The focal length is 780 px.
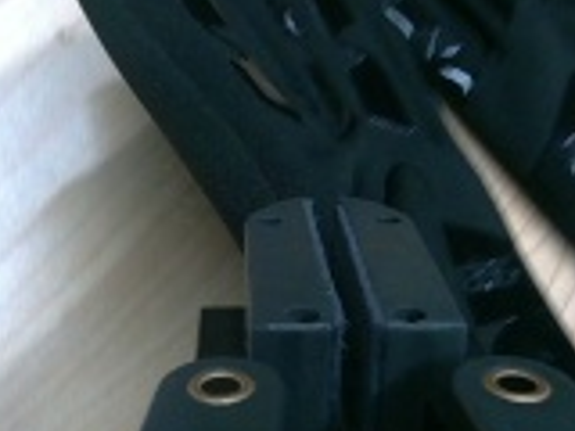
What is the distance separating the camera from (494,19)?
0.220 m

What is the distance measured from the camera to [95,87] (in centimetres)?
17.0

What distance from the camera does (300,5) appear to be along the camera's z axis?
195mm

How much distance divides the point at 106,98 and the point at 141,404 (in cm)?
6.8

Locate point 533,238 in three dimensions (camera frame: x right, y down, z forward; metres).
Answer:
(0.062, 0.006, 0.197)

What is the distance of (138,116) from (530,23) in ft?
0.380

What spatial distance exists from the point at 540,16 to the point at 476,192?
6.5 cm

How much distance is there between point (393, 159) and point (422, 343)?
105 mm

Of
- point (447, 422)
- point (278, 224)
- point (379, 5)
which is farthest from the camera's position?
point (379, 5)

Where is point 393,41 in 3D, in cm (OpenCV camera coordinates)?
(2.8, -4.5, 20.9)

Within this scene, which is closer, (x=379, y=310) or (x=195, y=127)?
(x=379, y=310)

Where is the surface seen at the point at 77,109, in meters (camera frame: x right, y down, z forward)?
(-0.044, -0.022, 0.165)

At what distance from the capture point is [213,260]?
15.8 cm

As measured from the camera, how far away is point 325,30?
197mm

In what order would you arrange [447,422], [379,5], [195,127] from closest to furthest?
[447,422] → [195,127] → [379,5]

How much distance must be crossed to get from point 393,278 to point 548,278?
4.44 inches

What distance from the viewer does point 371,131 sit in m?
0.185

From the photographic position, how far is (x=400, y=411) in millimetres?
84

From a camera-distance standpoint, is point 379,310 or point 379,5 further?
point 379,5

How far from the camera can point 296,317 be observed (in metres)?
0.084

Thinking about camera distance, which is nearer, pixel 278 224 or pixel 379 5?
pixel 278 224

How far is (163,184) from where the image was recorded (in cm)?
16.3
